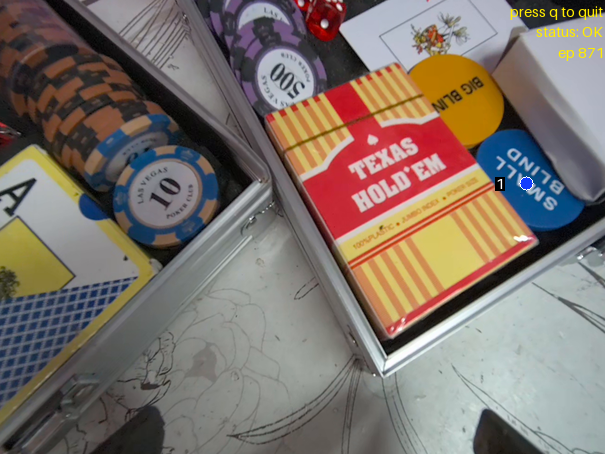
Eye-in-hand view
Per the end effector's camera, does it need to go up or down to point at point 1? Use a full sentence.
In my own camera frame, to point at point 1 I have to go up.

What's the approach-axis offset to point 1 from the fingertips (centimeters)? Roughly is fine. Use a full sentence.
Looking down the gripper's axis, the fingertips are behind point 1 by 7cm.

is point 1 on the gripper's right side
Yes.

